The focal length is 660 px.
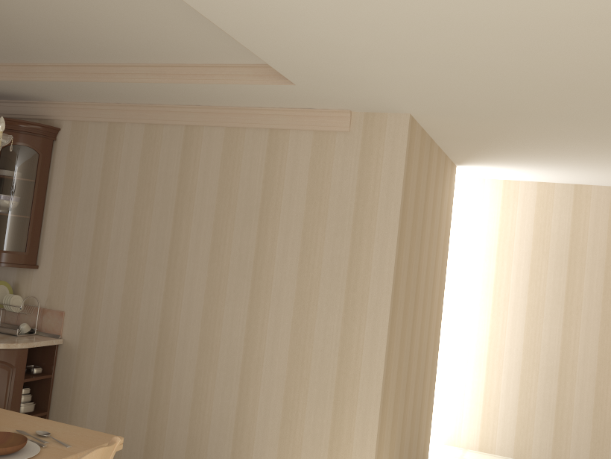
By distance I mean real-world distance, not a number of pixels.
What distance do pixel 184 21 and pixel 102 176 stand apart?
6.36 feet

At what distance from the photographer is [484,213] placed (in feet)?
20.2

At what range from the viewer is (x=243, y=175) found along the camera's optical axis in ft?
14.0

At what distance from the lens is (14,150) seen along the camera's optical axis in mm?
4664

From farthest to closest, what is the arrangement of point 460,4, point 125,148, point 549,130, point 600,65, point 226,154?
point 125,148, point 226,154, point 549,130, point 600,65, point 460,4

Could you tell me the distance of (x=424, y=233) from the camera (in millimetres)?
4601

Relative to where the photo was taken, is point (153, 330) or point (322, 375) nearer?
point (322, 375)

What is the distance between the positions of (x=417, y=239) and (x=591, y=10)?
241 centimetres

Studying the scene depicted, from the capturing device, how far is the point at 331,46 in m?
2.83

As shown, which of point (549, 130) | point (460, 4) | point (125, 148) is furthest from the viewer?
point (125, 148)

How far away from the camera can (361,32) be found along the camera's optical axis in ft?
8.55

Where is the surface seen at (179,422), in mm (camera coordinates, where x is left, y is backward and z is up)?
(803, -4295, -1231)

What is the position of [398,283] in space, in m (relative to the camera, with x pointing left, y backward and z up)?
(-0.56, -3.99, -0.33)

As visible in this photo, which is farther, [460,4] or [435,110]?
[435,110]

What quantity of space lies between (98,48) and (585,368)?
471 centimetres

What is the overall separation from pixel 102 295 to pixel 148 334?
1.51 feet

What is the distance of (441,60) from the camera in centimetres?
285

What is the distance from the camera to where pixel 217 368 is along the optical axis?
4227mm

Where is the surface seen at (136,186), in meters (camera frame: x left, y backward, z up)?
(1.16, -4.56, 0.29)

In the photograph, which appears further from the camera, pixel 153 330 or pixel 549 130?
pixel 153 330

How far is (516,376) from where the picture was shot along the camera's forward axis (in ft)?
19.5

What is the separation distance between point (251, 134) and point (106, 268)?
138 cm

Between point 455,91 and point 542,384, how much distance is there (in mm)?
3562
